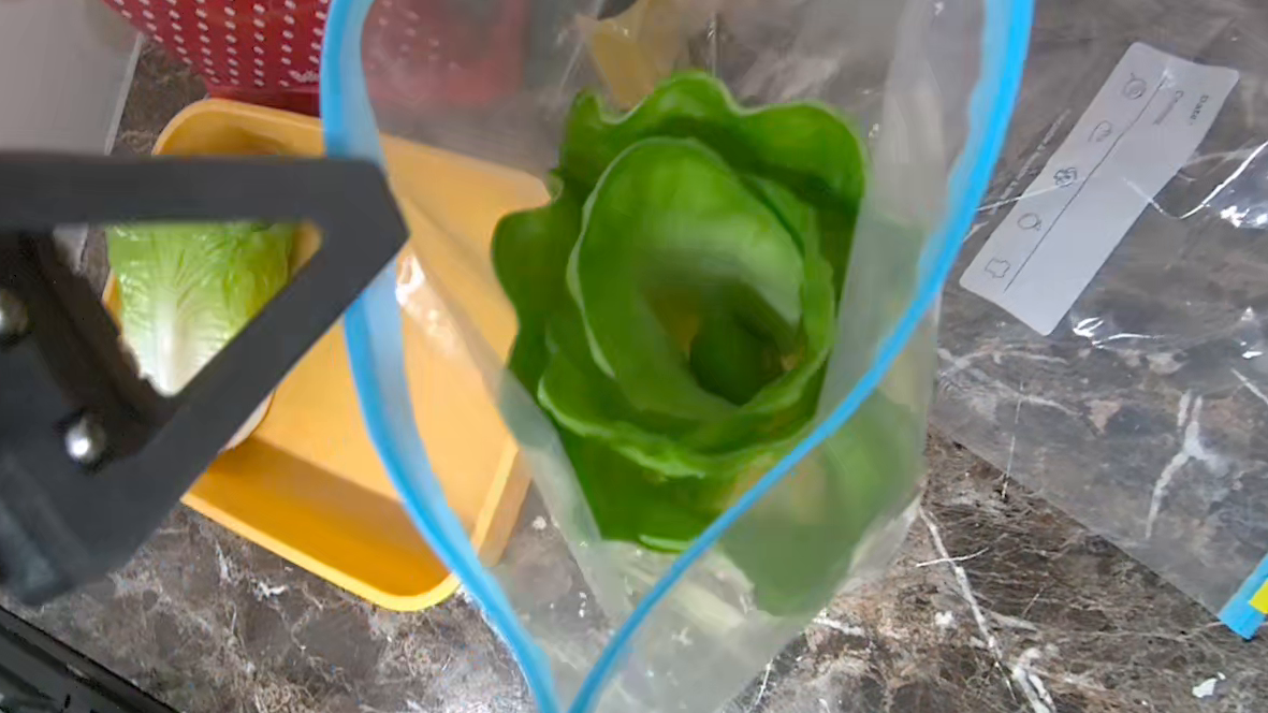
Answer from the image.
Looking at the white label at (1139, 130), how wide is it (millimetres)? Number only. 51
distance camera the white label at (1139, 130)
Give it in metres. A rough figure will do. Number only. 0.37
